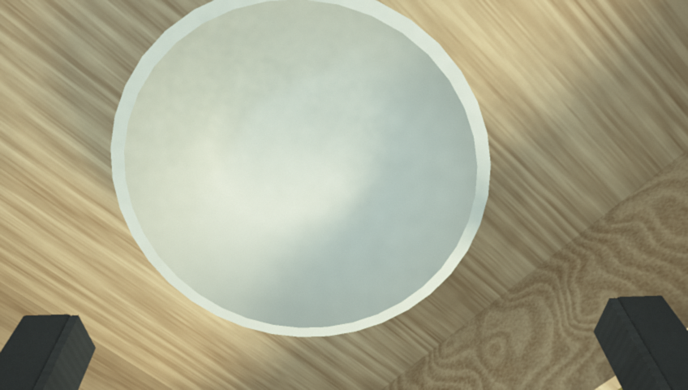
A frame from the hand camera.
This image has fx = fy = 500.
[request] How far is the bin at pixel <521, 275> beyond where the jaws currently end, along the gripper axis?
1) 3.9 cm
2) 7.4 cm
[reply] 1
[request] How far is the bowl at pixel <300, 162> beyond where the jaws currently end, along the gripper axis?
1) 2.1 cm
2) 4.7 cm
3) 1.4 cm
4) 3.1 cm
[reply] 2
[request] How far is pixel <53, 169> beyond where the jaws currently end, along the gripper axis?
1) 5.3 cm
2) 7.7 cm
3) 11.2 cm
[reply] 1
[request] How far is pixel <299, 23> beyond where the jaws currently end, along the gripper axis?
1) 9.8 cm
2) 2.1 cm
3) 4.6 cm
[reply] 3
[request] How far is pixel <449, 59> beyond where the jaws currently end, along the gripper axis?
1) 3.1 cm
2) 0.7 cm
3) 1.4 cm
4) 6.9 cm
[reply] 1
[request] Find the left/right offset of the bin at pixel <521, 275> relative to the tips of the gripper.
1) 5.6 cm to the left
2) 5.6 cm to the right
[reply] 2
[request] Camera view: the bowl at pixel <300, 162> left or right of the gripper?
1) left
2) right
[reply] 1
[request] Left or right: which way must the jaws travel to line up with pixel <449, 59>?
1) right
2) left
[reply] 1
